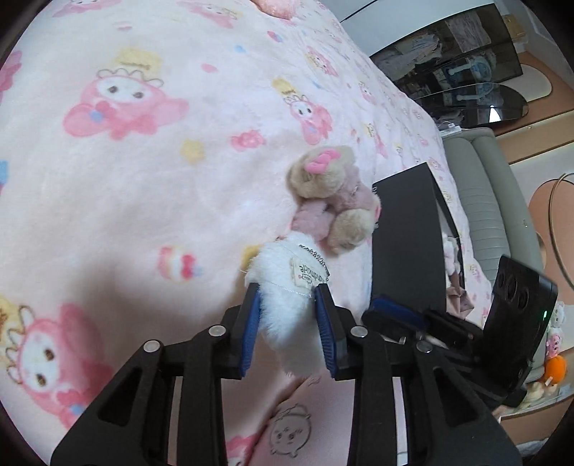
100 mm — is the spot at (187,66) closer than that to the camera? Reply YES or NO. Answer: NO.
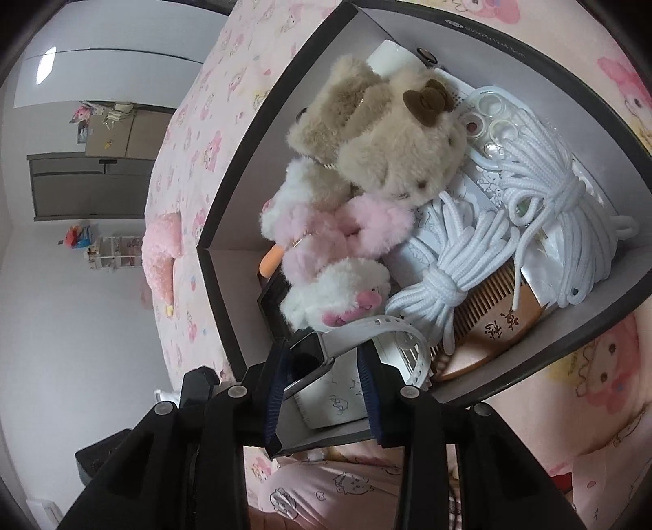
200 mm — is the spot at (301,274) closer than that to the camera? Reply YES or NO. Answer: YES.
